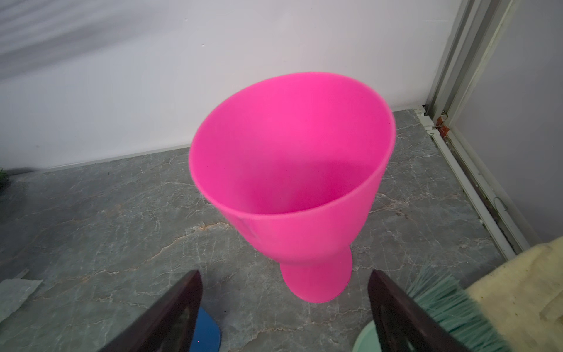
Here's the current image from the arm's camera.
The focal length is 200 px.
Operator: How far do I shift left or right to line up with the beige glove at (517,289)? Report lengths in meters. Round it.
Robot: right: 0.18 meters
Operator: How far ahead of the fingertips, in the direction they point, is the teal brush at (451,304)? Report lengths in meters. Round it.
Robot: 0.03 meters
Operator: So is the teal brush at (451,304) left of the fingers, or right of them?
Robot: right
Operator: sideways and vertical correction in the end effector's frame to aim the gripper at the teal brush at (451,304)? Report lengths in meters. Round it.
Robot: right: 0.13 meters, then down: 0.07 meters
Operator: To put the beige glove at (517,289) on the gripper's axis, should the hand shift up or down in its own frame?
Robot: down
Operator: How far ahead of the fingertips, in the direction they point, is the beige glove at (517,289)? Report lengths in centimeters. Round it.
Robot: 4 centimeters
